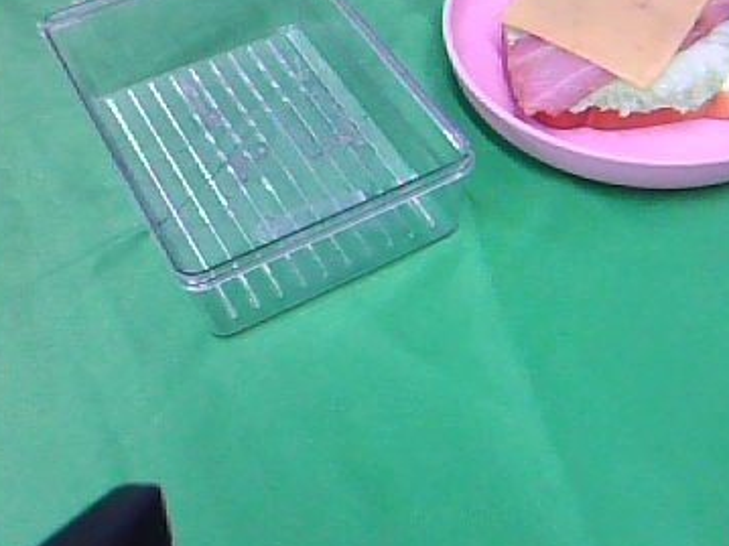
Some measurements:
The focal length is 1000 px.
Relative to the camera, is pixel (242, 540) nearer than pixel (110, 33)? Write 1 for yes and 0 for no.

1

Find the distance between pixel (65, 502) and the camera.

about 393 mm

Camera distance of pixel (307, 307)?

about 439 mm

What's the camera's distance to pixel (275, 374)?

about 419 mm

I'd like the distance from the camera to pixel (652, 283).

about 431 mm

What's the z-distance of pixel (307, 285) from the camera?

about 433 mm

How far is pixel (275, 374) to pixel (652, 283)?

about 168 mm

